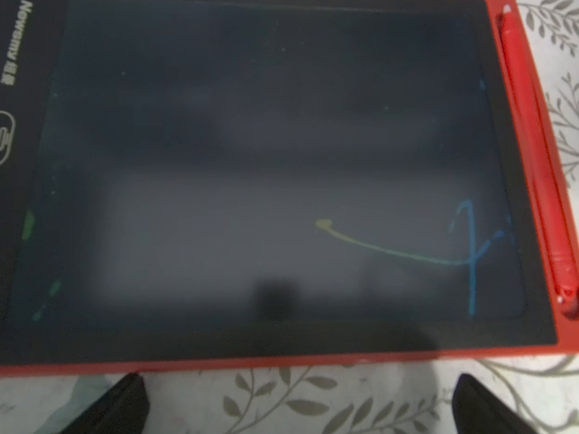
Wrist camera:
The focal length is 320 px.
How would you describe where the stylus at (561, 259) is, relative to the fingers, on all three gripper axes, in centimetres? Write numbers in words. right by ten centimetres, up by two centimetres and forward by three centimetres
